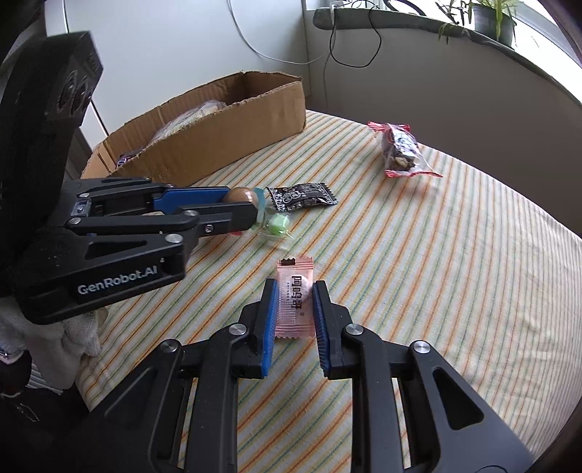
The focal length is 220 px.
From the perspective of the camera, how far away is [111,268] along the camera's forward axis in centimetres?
5.7

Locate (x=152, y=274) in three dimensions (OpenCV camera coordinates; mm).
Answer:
(-52, 16, 70)

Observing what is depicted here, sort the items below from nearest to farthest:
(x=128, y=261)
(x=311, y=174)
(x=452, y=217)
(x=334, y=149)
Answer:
(x=128, y=261)
(x=452, y=217)
(x=311, y=174)
(x=334, y=149)

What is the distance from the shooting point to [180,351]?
64 millimetres

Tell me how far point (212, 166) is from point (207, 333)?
159 millimetres

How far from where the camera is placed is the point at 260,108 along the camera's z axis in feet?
0.630

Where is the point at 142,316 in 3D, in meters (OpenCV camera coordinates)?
(-0.108, 0.063, 0.126)

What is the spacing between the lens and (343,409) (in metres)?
0.086

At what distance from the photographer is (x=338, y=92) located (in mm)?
603

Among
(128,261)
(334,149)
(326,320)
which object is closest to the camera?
(128,261)

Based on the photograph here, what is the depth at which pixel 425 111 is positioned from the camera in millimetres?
468

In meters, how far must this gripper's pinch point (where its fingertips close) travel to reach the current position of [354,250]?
0.050

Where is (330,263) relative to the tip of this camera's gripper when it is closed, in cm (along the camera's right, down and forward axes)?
(2.3, -1.4, 1.4)

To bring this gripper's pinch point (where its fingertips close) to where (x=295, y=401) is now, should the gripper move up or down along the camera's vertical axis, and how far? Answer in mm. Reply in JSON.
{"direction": "down", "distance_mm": 53}

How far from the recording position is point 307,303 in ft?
0.398

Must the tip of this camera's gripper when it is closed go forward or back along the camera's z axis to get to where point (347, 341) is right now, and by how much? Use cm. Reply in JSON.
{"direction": "back", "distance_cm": 5.5}

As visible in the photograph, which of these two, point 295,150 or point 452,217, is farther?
point 295,150

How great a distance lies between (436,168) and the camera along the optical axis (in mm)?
191

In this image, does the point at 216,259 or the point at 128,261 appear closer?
the point at 128,261

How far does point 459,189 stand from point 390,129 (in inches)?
3.56

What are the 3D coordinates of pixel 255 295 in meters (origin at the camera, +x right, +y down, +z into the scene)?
(-0.023, 0.040, 0.133)

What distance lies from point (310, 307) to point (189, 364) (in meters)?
0.074

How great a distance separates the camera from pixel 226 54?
1.251ft

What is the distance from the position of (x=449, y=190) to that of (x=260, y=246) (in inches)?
7.01

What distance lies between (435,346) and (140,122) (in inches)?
16.35

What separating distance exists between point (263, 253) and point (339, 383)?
0.097 meters
